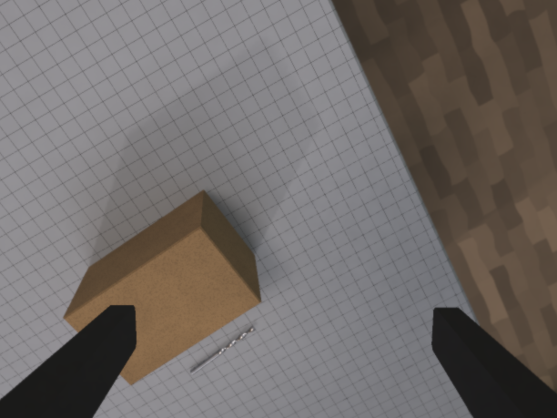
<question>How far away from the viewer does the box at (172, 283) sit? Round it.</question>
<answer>11 inches</answer>
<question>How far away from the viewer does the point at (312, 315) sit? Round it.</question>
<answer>14 inches</answer>
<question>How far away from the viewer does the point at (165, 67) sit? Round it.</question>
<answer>12 inches</answer>
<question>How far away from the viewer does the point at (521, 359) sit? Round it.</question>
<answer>49 inches</answer>
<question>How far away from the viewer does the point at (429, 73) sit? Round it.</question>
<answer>38 inches</answer>
